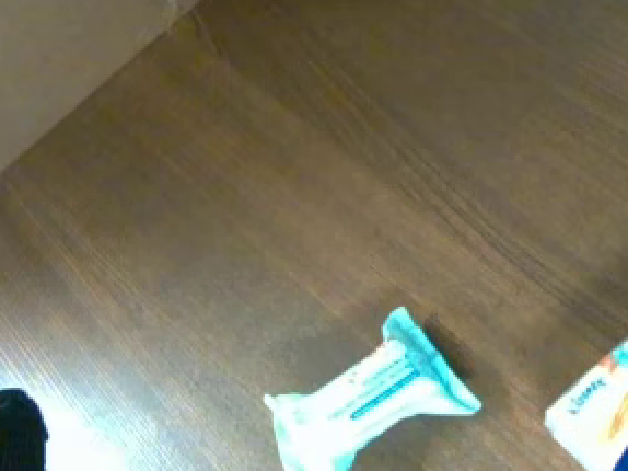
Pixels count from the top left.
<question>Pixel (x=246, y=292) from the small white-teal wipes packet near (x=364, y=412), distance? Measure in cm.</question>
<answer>Around 14.9 centimetres.</answer>
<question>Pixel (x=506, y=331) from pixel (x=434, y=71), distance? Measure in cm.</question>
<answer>Around 22.8 centimetres.</answer>
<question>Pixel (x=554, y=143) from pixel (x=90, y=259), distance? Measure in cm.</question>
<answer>Around 37.4 centimetres.</answer>
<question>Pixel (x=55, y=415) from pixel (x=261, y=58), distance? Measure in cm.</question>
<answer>Around 32.2 centimetres.</answer>
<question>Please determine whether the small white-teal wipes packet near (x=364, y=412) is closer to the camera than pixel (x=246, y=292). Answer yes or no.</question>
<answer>yes</answer>
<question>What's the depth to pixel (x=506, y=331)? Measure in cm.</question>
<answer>Estimated at 48.3 centimetres.</answer>
